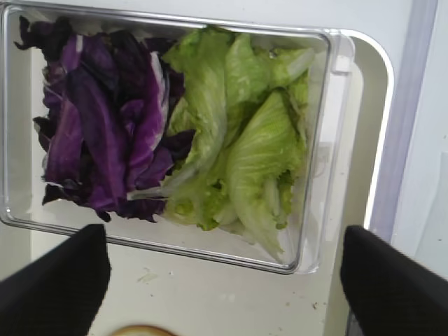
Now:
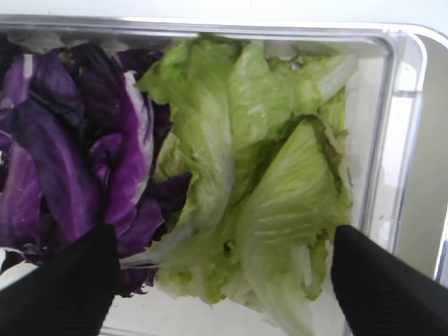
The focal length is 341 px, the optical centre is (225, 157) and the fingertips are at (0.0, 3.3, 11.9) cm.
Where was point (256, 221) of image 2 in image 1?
[240, 159]
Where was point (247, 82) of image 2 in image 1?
[238, 60]
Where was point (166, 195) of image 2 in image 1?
[176, 146]
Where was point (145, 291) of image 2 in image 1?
[156, 220]
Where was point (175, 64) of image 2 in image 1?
[190, 44]
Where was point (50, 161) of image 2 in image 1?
[91, 114]
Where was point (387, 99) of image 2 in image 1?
[326, 77]
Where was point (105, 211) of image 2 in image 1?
[130, 155]
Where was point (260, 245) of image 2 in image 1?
[242, 177]
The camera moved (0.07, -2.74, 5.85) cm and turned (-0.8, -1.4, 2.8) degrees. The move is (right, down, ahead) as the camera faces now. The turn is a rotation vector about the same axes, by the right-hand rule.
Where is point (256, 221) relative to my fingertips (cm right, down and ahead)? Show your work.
Same point in image 1: (240, 159)
Lens distortion: small
Without the rotation = (240, 159) rotated by (0.8, 1.4, -2.8) degrees = (248, 153)
Shift in y = 153 − 221 = -68 px
Pixels from centre = 153 − 157 = -4 px
Depth = (focal length × move down − pixels from centre × move ahead) / shift = (341 × (-2.74) − (-4) × 5.85) / (-68) = (-934.34 − (-23.4)) / (-68) = -910.94 / (-68) = 13.4 cm
Right of the camera = (x − centre x) × depth / focal length = (256 − 225) × 13.4 / 341 = 1.2 cm
Down from the camera = (y − centre y) × depth / focal length = (221 − 157) × 13.4 / 341 = 2.5 cm
From the fingertips = (right, down, depth) − fingertips = (1.2, 2.5, 13.4) − (0.0, 3.3, 11.9) = (1.2, -0.8, 1.5) cm
Between the fingers? no
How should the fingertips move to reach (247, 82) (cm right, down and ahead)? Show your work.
Same point in image 1: (238, 60)
Lens distortion: small
Without the rotation = (238, 60) rotated by (0.8, 1.4, -2.8) degrees = (242, 54)
Shift in y = 54 − 82 = -28 px
Pixels from centre = 54 − 157 = -103 px
Depth = (focal length × move down − pixels from centre × move ahead) / shift = (341 × (-2.74) − (-103) × 5.85) / (-28) = (-934.34 − (-602.55)) / (-28) = -331.79 / (-28) = 11.8 cm
Right of the camera = (x − centre x) × depth / focal length = (247 − 225) × 11.8 / 341 = 0.8 cm
Down from the camera = (y − centre y) × depth / focal length = (82 − 157) × 11.8 / 341 = -2.6 cm
From the fingertips = (right, down, depth) − fingertips = (0.8, -2.6, 11.8) − (0.0, 3.3, 11.9) = (0.8, -5.9, -0.1) cm
Between the fingers? no
